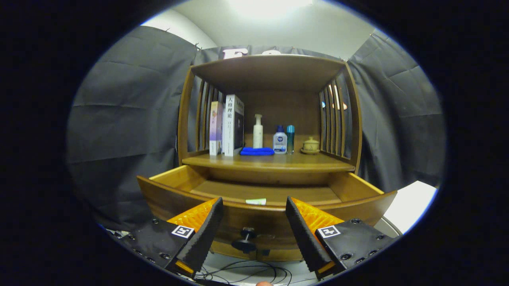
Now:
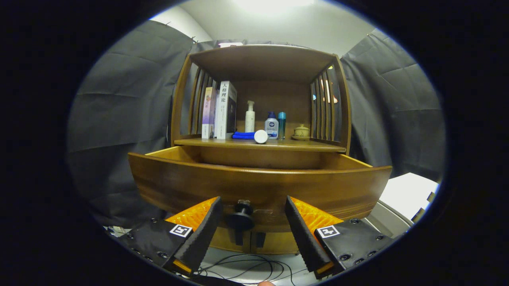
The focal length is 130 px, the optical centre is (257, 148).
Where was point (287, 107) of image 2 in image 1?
[296, 118]
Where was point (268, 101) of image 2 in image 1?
[276, 112]
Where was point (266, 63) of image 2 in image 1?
[272, 73]
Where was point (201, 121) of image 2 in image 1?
[208, 136]
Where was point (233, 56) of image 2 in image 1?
[237, 67]
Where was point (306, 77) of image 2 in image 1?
[314, 85]
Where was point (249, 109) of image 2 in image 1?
[257, 123]
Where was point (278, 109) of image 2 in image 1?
[287, 120]
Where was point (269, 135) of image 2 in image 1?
[278, 150]
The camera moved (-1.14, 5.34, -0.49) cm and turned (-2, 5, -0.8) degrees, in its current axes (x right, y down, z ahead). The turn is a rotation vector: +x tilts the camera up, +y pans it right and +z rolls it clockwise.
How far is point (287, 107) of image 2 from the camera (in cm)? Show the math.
Same point in image 1: (296, 118)
Lens distortion: too large to triangulate
Depth by eye ≈ 64.5 cm
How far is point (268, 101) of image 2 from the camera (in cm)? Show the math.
Same point in image 1: (276, 112)
Lens distortion: too large to triangulate
Depth by eye ≈ 64.9 cm
